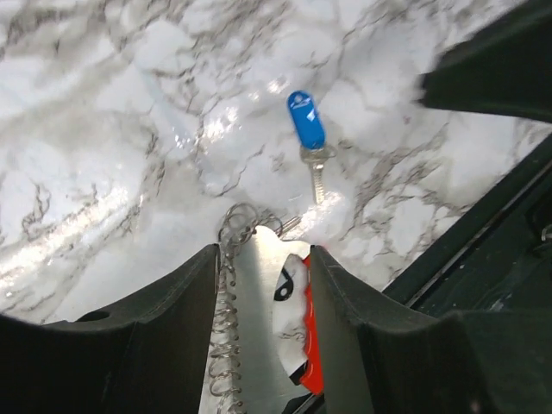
To grasp the red clip at (313, 381), the jaws have to slide right.
Horizontally, the blue plastic tag at (309, 128) is offset from the gripper to the right.
Counting only the direction the gripper points, the blue plastic tag at (309, 128) is ahead of the jaw tips by 14 centimeters.
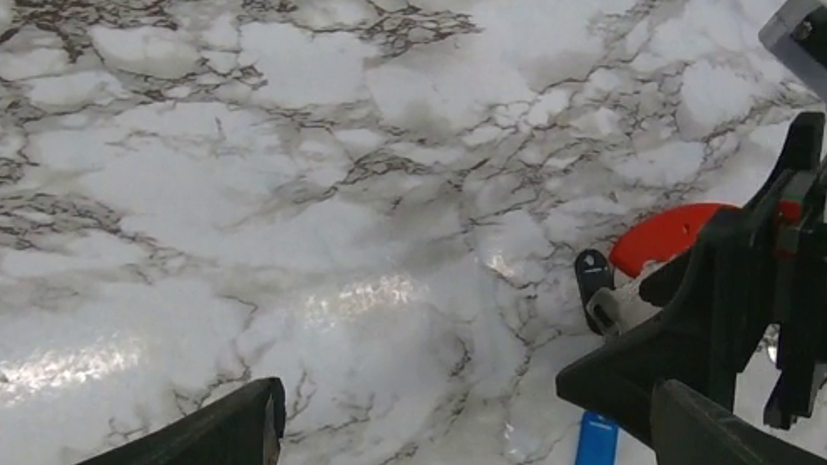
To grasp the blue-headed key at (598, 437), the jaws have to slide right.
Counting only the direction the gripper points, the blue-headed key at (598, 437) is ahead of the jaw tips by 9 centimeters.
